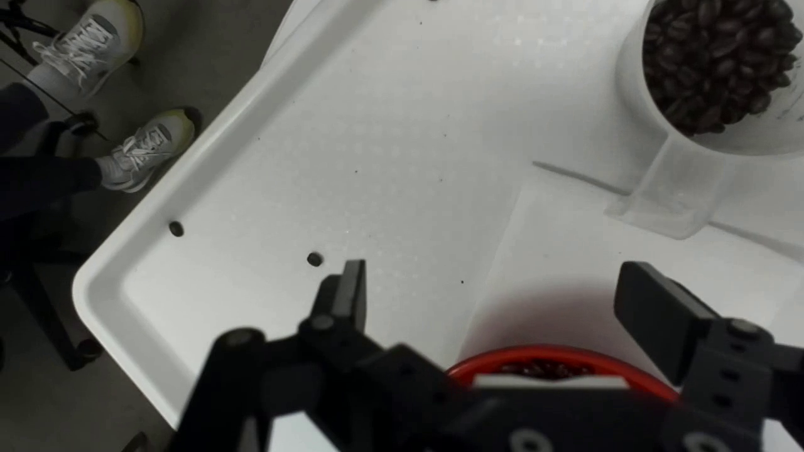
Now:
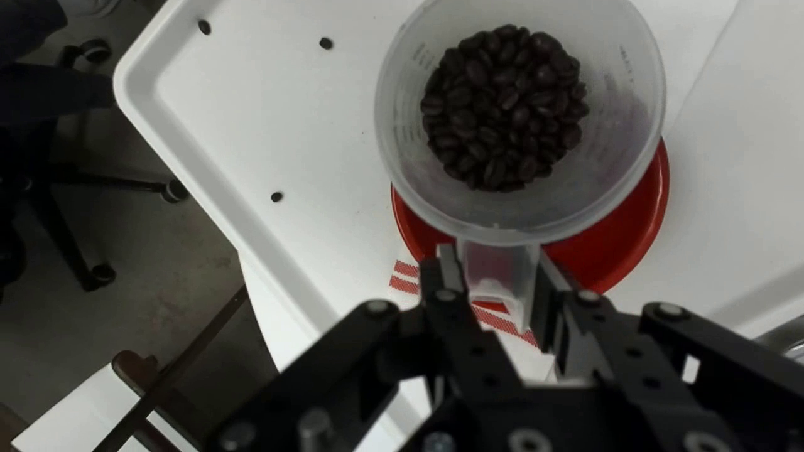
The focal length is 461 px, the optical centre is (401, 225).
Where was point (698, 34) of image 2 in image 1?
[751, 293]
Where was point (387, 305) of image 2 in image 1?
on the gripper
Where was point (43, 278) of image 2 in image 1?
[26, 353]
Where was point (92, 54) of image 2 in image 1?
[78, 129]
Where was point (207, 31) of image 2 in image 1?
[179, 233]
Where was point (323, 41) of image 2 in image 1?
[311, 257]
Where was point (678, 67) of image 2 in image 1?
hidden
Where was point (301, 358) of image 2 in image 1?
on the gripper
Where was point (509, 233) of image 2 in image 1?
moved
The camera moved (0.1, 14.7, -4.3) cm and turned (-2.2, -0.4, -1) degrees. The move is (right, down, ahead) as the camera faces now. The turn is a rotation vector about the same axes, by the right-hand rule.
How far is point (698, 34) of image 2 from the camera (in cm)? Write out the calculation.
In image 1: (751, 293)
Lens distortion: small
Corrected for the turn = (751, 293) rotated by (2.2, 0.4, 1) degrees = (753, 281)
Shift in y = 281 - 34 = 247 px
Pixels from centre = 281 - 225 = 56 px
Depth = (focal length * move down - pixels from centre * move ahead) / shift = (461 * 14.7 - 56 * (-4.3)) / 247 = (6776.7 - (-240.8)) / 247 = 7017.5 / 247 = 28.4 cm
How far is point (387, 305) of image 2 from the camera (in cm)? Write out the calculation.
In image 1: it moves with the camera, so can't triangulate
Depth by eye ≈ 12.2 cm
